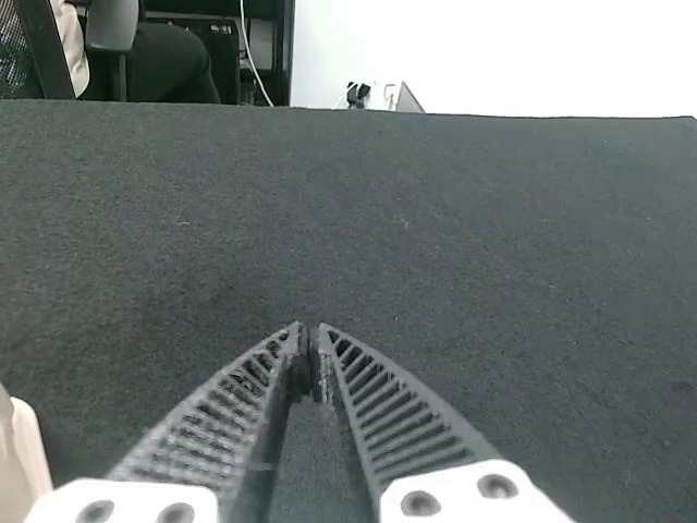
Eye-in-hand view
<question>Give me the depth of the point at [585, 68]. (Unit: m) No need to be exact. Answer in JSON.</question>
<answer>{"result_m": 1.05}</answer>
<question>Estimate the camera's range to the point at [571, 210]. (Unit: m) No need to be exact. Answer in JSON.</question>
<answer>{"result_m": 0.34}</answer>
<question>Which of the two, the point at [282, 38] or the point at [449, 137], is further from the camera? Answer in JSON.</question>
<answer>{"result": "point at [282, 38]"}</answer>
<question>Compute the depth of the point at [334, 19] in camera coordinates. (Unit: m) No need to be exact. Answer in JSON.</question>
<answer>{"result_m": 1.51}</answer>
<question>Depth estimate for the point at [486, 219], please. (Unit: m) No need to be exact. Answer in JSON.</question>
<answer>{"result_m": 0.32}</answer>
